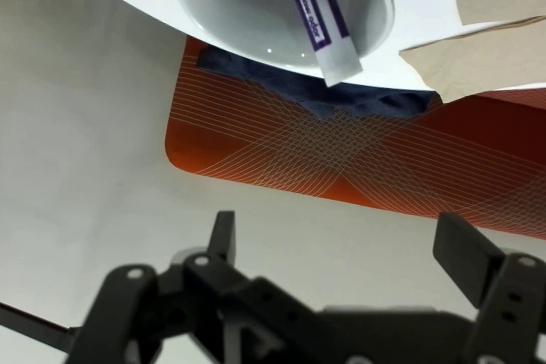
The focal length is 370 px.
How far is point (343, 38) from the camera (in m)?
0.188
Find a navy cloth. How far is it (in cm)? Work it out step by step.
Position in the image: (363, 100)
Endpoints: (200, 69), (419, 114)
Apparent span = sqrt((419 - 200)^2 + (114 - 69)^2) = 224 px
Physical span: about 57.5 cm
Distance = focal length * physical span / apparent span = 370 * 57.5 / 224 = 95.0 cm
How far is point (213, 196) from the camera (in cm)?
113.8
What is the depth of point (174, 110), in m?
1.017
